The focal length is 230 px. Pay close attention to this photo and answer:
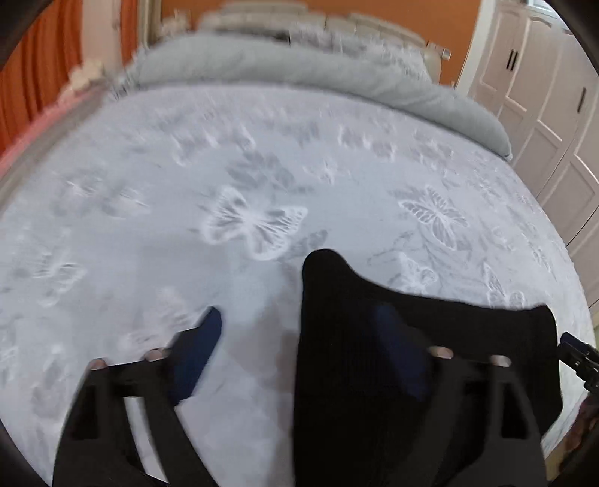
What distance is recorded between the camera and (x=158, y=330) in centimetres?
15.9

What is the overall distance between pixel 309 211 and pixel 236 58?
74.3cm

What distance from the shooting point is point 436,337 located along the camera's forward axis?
167mm

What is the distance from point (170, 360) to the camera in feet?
0.221

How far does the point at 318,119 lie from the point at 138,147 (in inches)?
14.95

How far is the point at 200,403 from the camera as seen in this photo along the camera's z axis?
0.429 feet

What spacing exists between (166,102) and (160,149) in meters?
0.318

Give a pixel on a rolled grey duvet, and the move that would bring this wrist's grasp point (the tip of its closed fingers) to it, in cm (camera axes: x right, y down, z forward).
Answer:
(299, 71), offset (0.6, -61.2, 49.0)

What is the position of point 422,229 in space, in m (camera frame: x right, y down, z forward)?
(0.167, -0.019, 0.277)

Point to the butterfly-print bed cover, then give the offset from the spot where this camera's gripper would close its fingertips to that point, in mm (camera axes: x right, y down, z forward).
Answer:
(187, 169), offset (-160, -142, 164)

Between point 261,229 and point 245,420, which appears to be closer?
point 245,420

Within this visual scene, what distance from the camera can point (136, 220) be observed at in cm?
22.6

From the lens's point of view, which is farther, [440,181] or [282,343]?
[440,181]

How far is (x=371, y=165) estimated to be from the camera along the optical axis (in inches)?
14.06

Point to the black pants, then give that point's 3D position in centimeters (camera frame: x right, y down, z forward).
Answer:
(449, 322), at (14.8, 7.7, 18.0)

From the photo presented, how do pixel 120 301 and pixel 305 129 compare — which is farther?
pixel 305 129

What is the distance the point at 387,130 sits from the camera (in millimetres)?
488

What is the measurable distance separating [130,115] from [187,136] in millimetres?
313

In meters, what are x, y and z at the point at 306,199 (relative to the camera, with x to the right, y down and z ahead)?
(0.011, -0.053, 0.279)

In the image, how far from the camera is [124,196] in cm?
24.7
